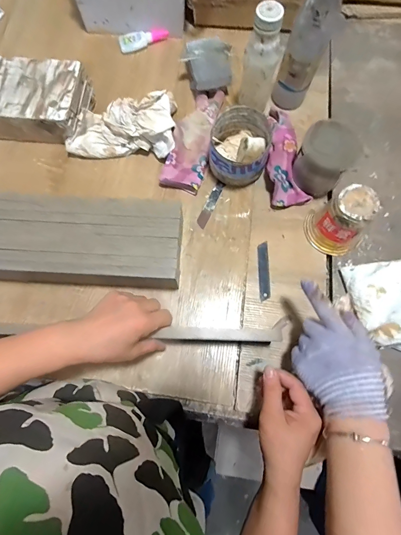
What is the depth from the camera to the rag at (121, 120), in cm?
51.5
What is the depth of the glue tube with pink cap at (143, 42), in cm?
59.1
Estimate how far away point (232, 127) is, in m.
0.450
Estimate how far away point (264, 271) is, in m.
0.466
